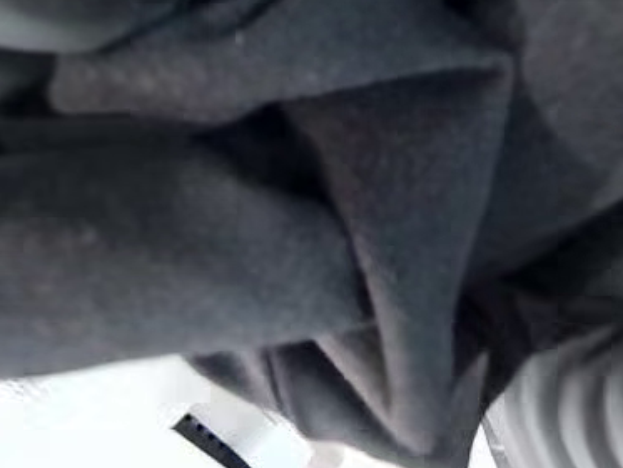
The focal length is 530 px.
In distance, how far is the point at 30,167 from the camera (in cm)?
7.5

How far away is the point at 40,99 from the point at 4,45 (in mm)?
19

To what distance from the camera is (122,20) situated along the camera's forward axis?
82 millimetres

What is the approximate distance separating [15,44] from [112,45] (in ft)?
0.047

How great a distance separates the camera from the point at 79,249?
9.1 centimetres

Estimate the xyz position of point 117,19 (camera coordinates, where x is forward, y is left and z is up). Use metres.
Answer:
(0.074, 0.027, 0.030)

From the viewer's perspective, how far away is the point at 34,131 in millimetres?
73

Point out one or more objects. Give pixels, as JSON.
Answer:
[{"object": "black cloth", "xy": [361, 208]}]

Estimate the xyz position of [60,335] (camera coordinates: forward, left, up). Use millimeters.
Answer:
(93, 44, -18)

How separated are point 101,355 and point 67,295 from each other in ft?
0.044

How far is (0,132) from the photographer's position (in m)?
0.073

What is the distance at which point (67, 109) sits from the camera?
2.78 inches

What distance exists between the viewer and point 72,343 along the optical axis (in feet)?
0.310

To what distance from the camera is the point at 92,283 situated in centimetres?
9.1

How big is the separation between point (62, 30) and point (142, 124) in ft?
0.056
